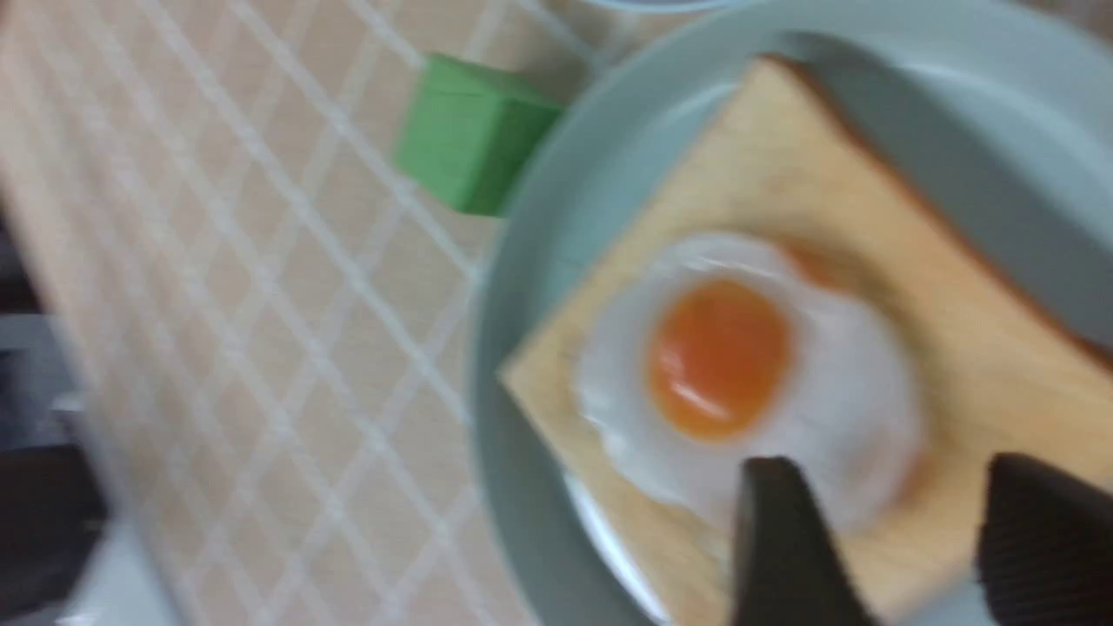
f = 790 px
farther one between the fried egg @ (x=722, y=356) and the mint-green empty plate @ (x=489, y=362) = The mint-green empty plate
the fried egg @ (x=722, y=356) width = 8.0 cm
